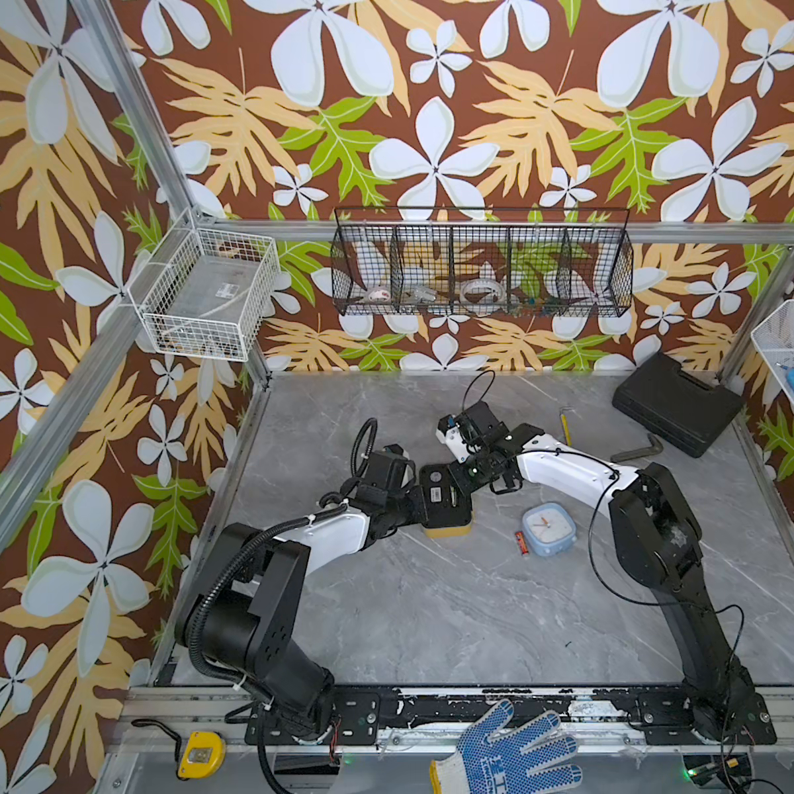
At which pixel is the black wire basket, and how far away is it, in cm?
(458, 259), 98.4 cm
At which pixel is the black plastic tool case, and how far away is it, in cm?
(692, 411), 110.4 cm
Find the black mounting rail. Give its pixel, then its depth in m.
(602, 714), 0.769 m
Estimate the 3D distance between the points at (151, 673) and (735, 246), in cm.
136.5
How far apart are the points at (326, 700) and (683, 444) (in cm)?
83.6
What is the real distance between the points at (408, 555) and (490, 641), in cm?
21.7
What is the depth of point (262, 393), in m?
1.24
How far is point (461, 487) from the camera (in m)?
0.88
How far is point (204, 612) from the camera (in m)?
0.43
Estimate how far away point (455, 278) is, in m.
1.01
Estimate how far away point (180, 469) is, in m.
0.92
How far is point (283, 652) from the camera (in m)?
0.50
